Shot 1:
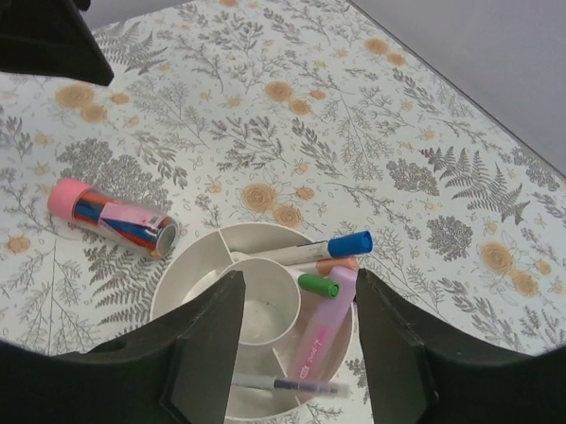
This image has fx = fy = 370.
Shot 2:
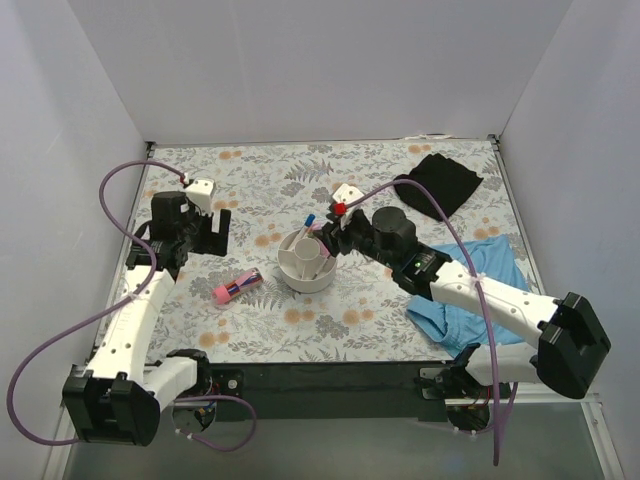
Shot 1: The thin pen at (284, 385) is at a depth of 24.3 cm.
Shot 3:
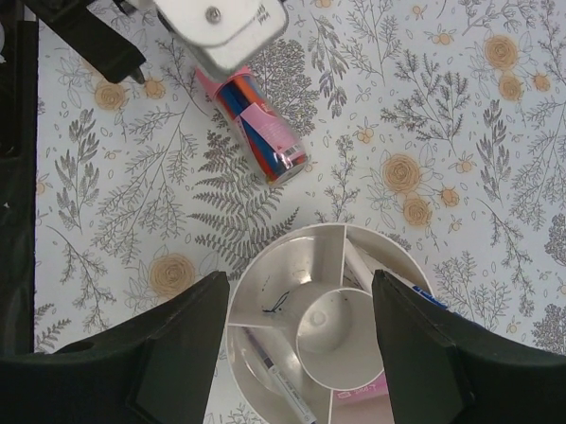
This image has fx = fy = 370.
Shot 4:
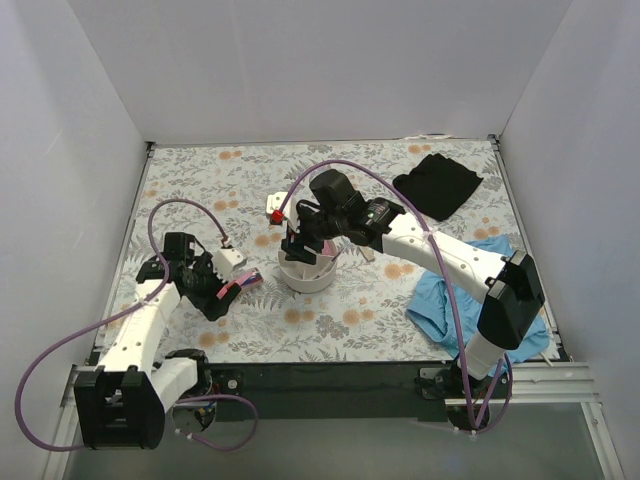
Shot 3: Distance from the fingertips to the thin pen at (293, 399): 14.1 cm.
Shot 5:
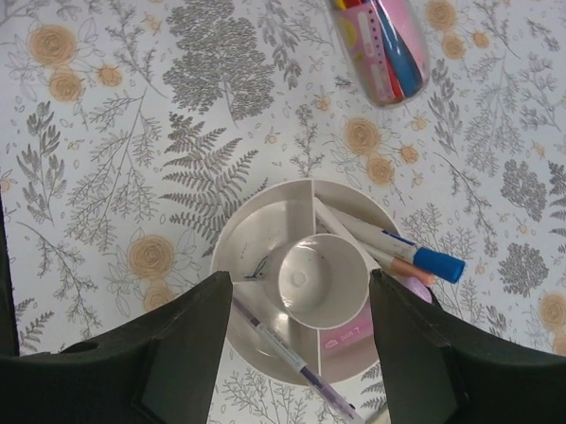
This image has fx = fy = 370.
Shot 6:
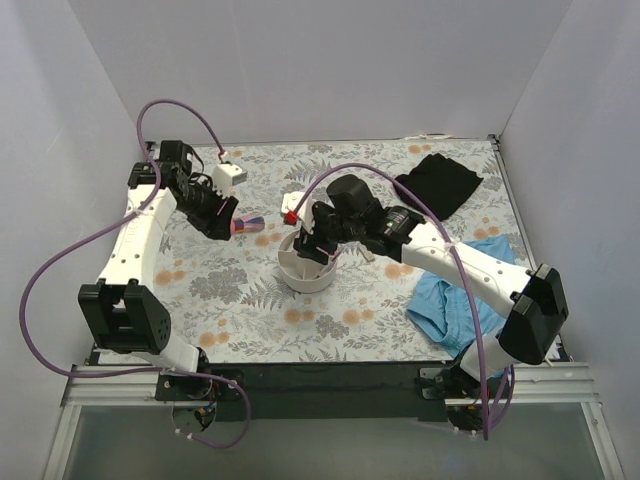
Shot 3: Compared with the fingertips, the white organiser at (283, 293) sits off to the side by 1.6 cm left.
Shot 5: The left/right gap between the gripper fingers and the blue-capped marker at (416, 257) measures 8.0 cm right.
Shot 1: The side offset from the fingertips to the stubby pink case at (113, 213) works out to 18.1 cm left.
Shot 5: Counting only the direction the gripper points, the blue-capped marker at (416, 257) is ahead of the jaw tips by 7.2 cm.
